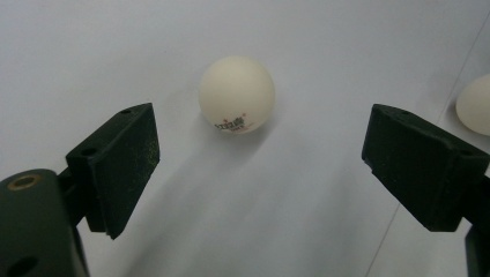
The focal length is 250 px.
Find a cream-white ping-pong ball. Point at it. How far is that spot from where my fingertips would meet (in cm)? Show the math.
Where the fingertips would meet: at (255, 127), depth: about 10.8 cm
Cream-white ping-pong ball: at (237, 94), depth: about 11.3 cm
Forward = object depth - fingertip depth = 11.3 - 10.8 = 0.5 cm
Right of the fingertips: about -0.8 cm
Down from the fingertips: about -1.5 cm
Total distance = sqrt(forward^2 + right^2 + down^2) = sqrt(0.5^2 + (-0.8)^2 + (-1.5)^2) = 1.8 cm
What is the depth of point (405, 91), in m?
0.18
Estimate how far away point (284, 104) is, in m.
0.16
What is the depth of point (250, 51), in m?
0.17
